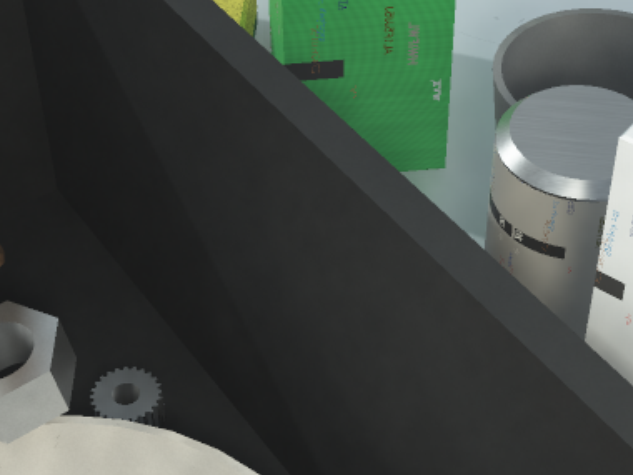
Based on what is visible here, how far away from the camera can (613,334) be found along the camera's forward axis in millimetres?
375

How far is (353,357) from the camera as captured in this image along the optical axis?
42.8cm

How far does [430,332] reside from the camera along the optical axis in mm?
379

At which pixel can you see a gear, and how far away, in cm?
(129, 397), 53.8 cm

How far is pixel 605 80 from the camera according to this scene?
561 millimetres

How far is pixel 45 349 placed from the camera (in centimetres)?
46.7

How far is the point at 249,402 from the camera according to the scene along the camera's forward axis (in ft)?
1.727

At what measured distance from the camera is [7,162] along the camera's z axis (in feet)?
1.987

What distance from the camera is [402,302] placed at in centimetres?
38.6
